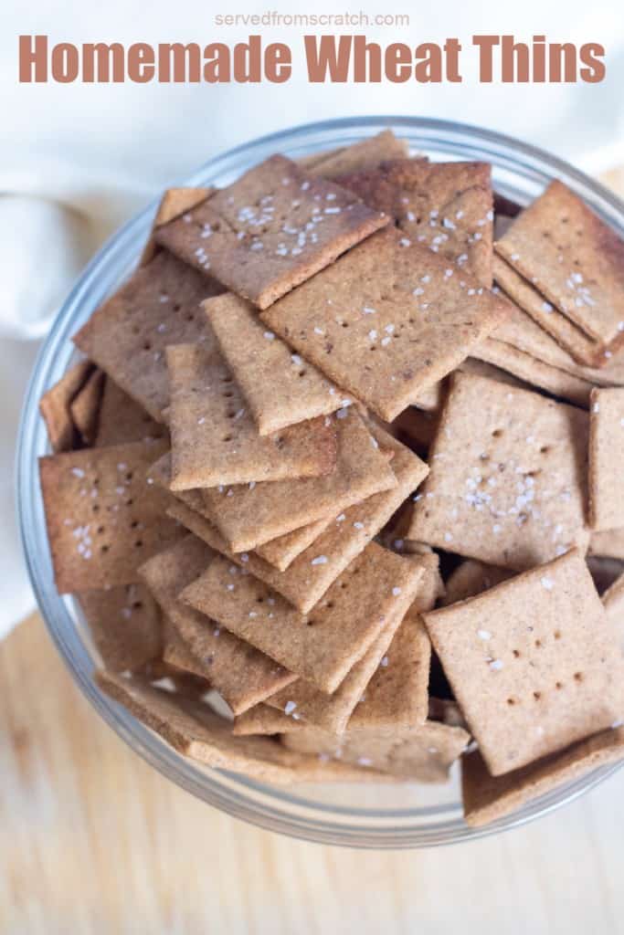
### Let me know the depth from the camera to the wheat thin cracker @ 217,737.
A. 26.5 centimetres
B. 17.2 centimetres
A

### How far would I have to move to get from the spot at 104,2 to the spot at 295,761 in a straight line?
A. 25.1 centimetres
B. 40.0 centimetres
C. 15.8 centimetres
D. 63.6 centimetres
C

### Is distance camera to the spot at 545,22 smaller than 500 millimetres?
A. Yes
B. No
A

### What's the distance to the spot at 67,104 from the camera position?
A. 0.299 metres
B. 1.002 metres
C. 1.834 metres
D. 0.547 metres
A

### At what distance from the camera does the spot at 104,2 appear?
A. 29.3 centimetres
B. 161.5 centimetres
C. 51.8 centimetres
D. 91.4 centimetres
A

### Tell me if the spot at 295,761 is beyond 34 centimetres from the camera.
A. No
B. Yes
A

